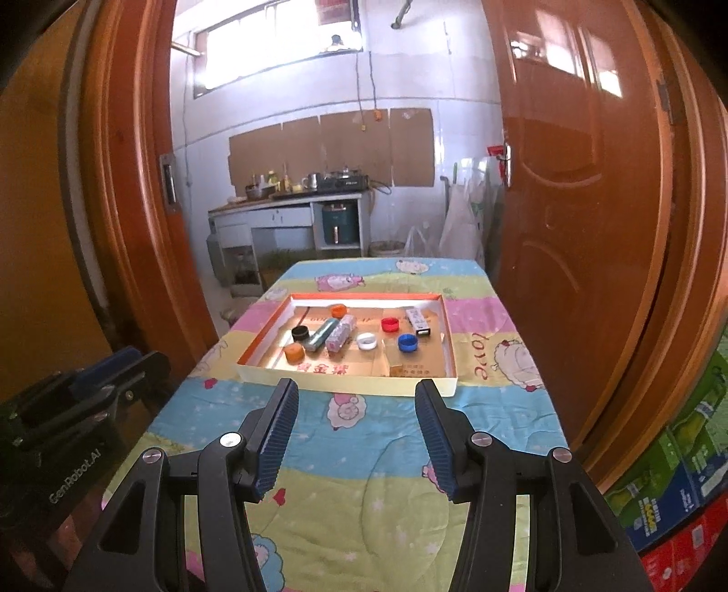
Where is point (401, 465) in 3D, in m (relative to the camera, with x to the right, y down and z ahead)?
(0.043, 0.157, 0.254)

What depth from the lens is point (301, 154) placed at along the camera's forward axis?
2.06 m

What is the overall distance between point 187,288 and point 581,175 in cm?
87.1

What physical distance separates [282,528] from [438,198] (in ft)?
7.46

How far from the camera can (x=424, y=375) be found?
0.37 m

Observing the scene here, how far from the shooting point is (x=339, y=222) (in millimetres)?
1906

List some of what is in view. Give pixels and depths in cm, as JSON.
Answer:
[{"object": "white box", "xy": [418, 318], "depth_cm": 46.7}, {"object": "shallow cardboard tray", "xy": [346, 379], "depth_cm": 34.0}, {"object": "red cap", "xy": [390, 323], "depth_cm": 47.3}, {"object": "kitchen counter", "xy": [291, 201], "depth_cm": 174.1}, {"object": "cartoon-print cloth", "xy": [364, 456], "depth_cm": 26.9}, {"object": "orange cap", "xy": [294, 351], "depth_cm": 42.2}]

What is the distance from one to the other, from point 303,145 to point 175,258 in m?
2.11

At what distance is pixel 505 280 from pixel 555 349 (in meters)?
0.49

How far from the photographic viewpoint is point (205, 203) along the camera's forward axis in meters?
2.40

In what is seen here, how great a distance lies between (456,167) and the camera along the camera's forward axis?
6.324 feet

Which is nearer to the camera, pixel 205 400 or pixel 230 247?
pixel 205 400

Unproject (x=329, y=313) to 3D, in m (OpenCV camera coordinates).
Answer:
(-0.057, 0.003, 0.538)

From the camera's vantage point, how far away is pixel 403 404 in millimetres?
329

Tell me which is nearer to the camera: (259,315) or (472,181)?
(259,315)

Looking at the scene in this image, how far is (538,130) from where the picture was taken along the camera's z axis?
59.8 centimetres

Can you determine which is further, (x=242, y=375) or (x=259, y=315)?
(x=259, y=315)

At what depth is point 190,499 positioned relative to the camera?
8.27 inches
